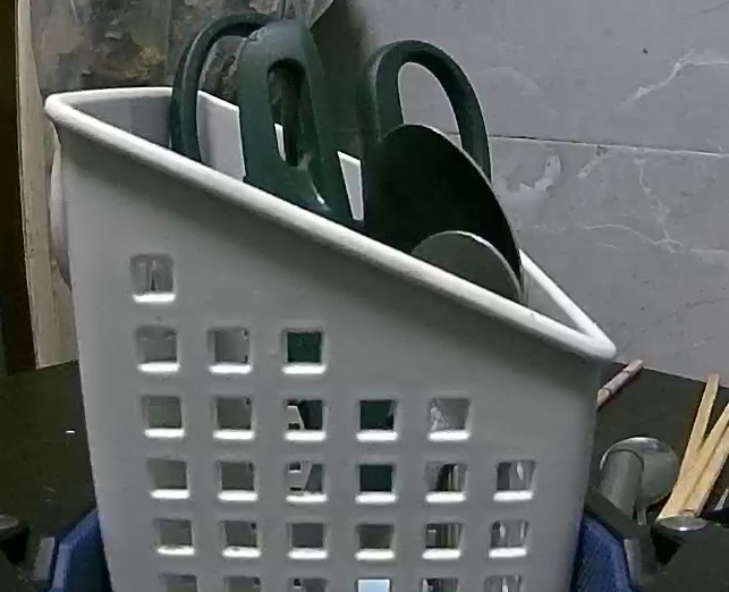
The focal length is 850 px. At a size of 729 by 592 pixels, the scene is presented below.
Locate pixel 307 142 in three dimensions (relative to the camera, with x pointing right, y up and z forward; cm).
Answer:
(-1.1, 3.0, 16.2)

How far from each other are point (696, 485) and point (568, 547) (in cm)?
27.9

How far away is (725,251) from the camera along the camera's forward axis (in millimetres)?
483

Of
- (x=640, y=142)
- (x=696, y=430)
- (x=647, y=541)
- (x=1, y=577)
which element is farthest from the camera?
(x=640, y=142)

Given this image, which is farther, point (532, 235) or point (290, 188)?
point (532, 235)

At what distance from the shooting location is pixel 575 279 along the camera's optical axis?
55.9 centimetres

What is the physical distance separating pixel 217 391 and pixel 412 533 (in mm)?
32

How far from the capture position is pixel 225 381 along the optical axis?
0.104 meters

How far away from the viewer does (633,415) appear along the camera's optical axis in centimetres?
45.6

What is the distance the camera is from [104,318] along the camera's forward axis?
10.3 centimetres

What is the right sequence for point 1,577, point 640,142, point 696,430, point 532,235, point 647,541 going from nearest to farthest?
1. point 1,577
2. point 647,541
3. point 696,430
4. point 640,142
5. point 532,235

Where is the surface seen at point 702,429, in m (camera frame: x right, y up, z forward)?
(0.180, -0.071, 0.421)

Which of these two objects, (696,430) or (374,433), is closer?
(374,433)

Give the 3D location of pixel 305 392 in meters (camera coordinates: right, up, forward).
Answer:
(-0.007, -0.012, 0.104)

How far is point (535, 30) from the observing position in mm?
542

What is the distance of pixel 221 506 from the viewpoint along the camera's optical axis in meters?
0.109

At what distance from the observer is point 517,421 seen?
0.348ft

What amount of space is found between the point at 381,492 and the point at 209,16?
1.511 ft

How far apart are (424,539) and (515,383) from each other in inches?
0.98

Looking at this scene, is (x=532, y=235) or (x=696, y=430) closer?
(x=696, y=430)

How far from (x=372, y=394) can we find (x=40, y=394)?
41.7 cm

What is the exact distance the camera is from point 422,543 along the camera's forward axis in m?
0.111
